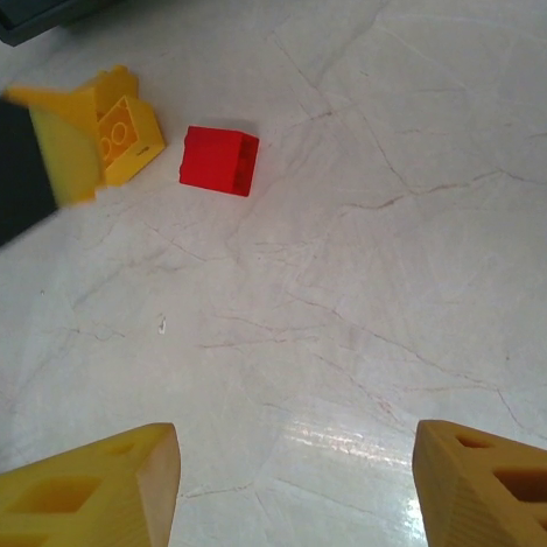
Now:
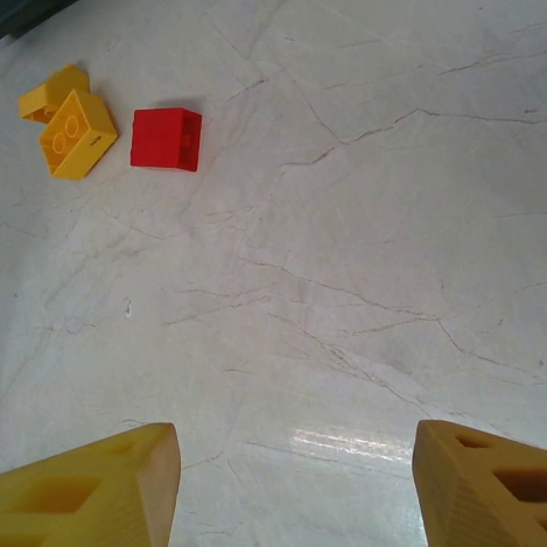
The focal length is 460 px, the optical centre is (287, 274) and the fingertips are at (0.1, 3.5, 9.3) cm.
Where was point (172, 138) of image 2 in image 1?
[227, 161]
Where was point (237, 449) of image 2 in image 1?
[267, 483]
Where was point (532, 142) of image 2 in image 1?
out of view
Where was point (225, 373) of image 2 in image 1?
[262, 407]
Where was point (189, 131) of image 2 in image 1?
[245, 155]
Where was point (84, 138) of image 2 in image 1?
[132, 147]
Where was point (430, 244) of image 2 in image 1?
[499, 313]
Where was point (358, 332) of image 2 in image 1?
[410, 390]
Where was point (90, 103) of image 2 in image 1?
[140, 111]
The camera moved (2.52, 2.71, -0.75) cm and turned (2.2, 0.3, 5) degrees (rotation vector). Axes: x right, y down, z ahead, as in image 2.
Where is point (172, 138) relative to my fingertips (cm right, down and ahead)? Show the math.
Same point in image 1: (227, 161)
Lens distortion: small
With the camera's turn undone = (227, 161) rotated by (-2.2, -0.3, -5) degrees = (216, 185)
Disparity in y = 185 - 138 = 47 px
Pixels from centre = 185 - 274 = -89 px
Depth = (focal length × move down - pixels from centre × move ahead) / disparity = (460 × 2.71 - (-89) × (-0.75)) / 47 = (1246.6 - 66.75) / 47 = 1179.85 / 47 = 25.1 cm
Right of the camera = (x - centre x) × depth / focal length = (172 - 287) × 25.1 / 460 = -6.3 cm
Down from the camera = (y - centre y) × depth / focal length = (138 - 274) × 25.1 / 460 = -7.4 cm
From the fingertips = (right, down, depth) - fingertips = (-6.3, -7.4, 25.1) - (0.1, 3.5, 9.3) = (-6.4, -10.9, 15.8) cm
If I closed now, would that point be between the fingertips? no
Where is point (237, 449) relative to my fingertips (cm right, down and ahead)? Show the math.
Same point in image 1: (267, 483)
Lens distortion: small
With the camera's turn undone = (267, 483) rotated by (-2.2, -0.3, -5) degrees = (284, 506)
Disparity in y = 506 - 449 = 57 px
Pixels from centre = 506 - 274 = 232 px
Depth = (focal length × move down - pixels from centre × move ahead) / disparity = (460 × 2.71 - 232 × (-0.75)) / 57 = (1246.6 - (-174)) / 57 = 1420.6 / 57 = 24.9 cm
Right of the camera = (x - centre x) × depth / focal length = (237 - 287) × 24.9 / 460 = -2.7 cm
Down from the camera = (y - centre y) × depth / focal length = (449 - 274) × 24.9 / 460 = 9.5 cm
From the fingertips = (right, down, depth) - fingertips = (-2.7, 9.5, 24.9) - (0.1, 3.5, 9.3) = (-2.8, 6.0, 15.6) cm
If I closed now, would that point be between the fingertips? no
